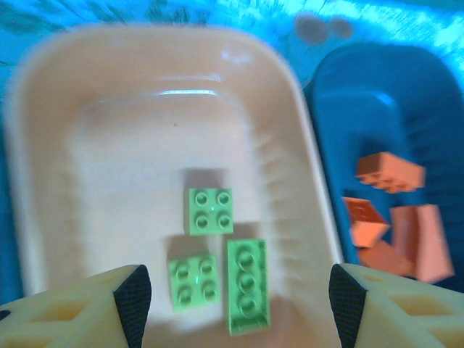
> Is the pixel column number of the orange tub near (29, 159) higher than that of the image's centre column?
no
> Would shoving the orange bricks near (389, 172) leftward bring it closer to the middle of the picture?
yes
